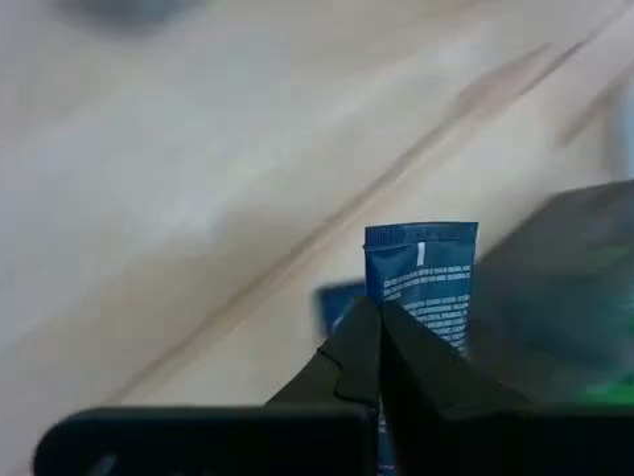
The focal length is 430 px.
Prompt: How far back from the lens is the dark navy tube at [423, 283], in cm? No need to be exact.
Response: approx. 11 cm

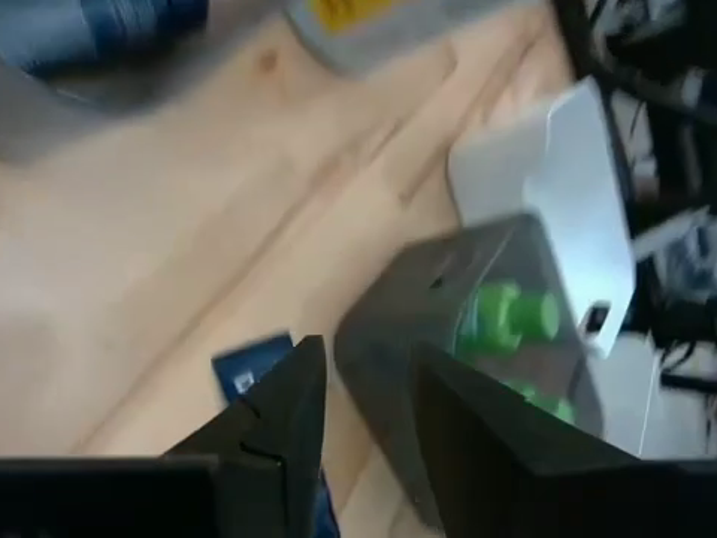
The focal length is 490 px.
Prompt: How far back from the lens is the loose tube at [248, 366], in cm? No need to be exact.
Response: approx. 23 cm

